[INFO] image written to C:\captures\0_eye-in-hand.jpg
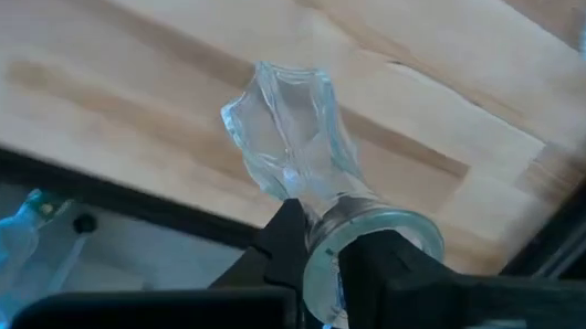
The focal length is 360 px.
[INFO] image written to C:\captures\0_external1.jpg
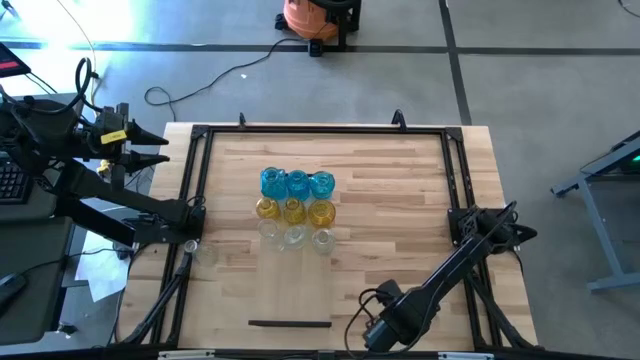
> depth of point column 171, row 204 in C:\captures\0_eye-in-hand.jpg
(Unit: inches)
8.6 inches
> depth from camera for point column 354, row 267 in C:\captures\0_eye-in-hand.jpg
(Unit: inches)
2.9 inches
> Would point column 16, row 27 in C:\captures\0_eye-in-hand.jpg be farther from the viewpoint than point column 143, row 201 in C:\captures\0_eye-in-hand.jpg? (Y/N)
N
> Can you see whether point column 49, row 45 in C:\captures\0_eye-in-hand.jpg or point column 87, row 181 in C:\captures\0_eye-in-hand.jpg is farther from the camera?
point column 87, row 181 in C:\captures\0_eye-in-hand.jpg
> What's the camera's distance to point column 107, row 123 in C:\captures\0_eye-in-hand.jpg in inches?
7.4 inches
